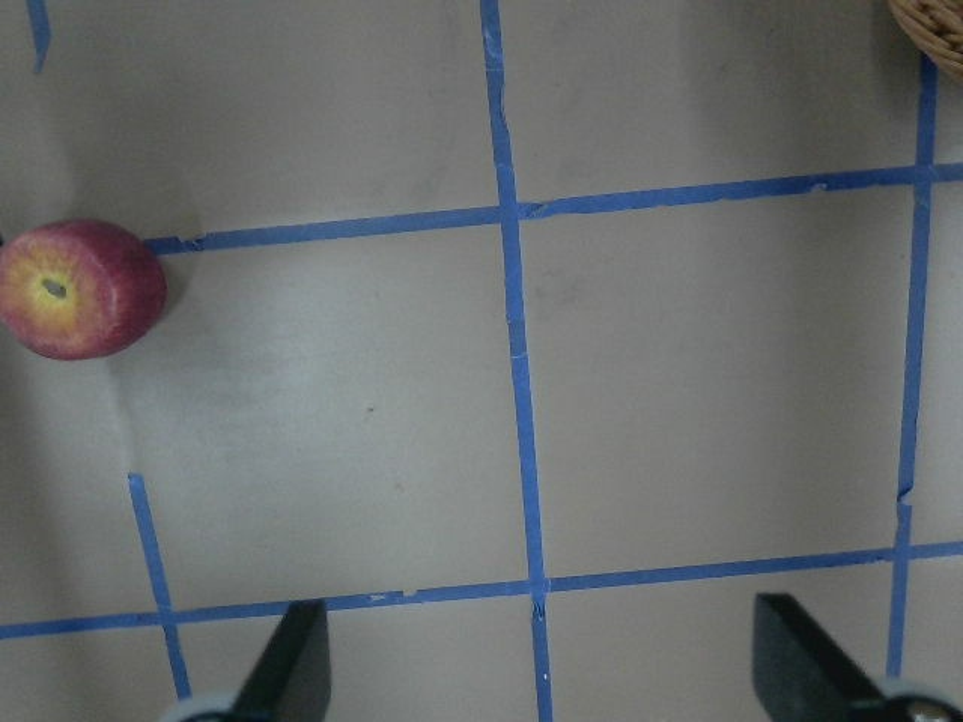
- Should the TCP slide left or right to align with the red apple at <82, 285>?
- Left.
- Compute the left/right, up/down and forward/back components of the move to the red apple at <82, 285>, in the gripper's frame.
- Left 21.1 cm; up 7.4 cm; forward 19.2 cm.
